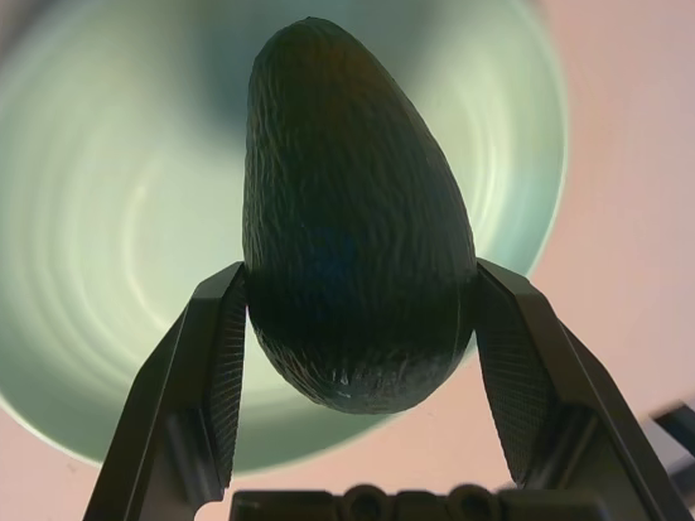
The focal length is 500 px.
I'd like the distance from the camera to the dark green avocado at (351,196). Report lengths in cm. I'd say 10 cm.
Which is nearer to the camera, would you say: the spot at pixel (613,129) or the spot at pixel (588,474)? The spot at pixel (588,474) is nearer.
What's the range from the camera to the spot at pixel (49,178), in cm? The spot at pixel (49,178) sits about 13 cm away.
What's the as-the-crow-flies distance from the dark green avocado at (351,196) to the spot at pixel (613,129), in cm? It's about 15 cm.
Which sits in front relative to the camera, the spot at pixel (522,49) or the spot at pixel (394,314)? Should be the spot at pixel (394,314).
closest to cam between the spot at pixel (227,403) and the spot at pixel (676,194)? Closer: the spot at pixel (227,403)
